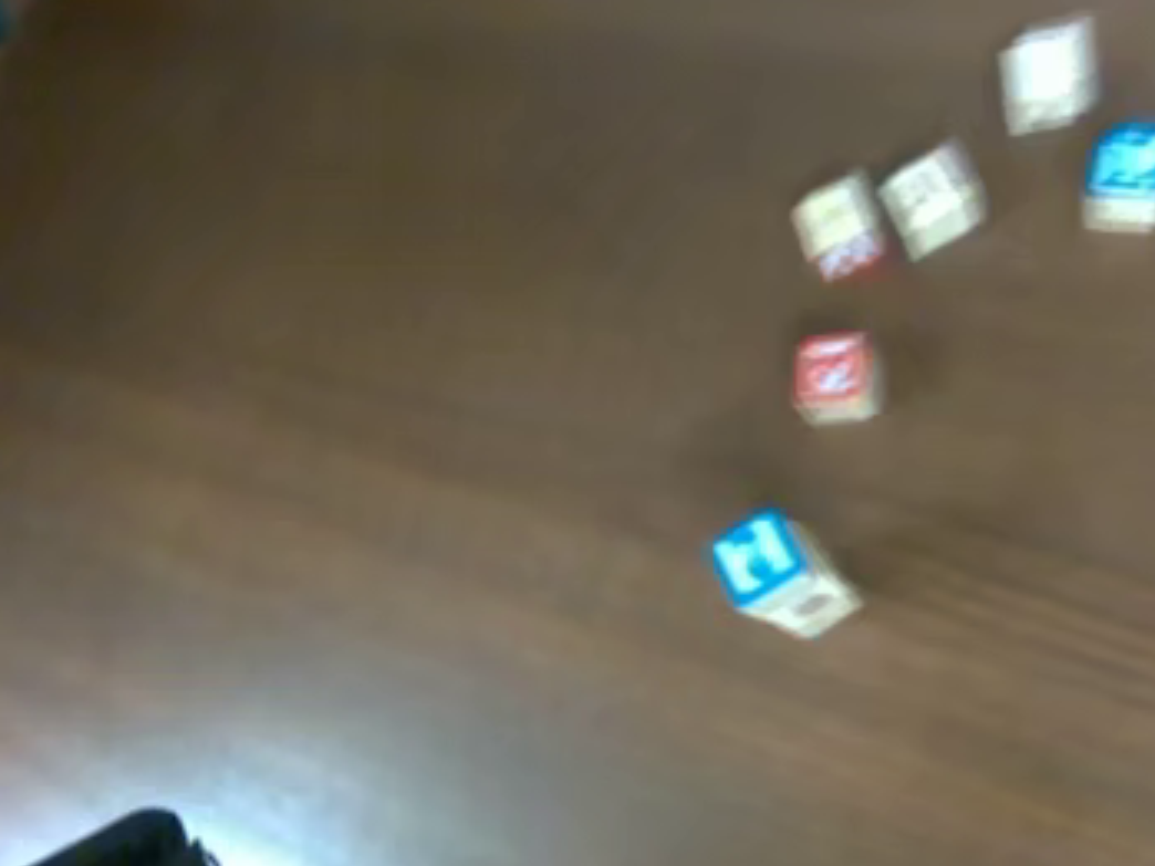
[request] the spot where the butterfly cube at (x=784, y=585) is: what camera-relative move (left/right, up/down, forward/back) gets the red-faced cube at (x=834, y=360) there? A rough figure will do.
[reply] 3 centimetres left, then 9 centimetres down, then 8 centimetres back
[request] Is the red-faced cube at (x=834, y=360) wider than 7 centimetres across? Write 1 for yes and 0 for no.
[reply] 0
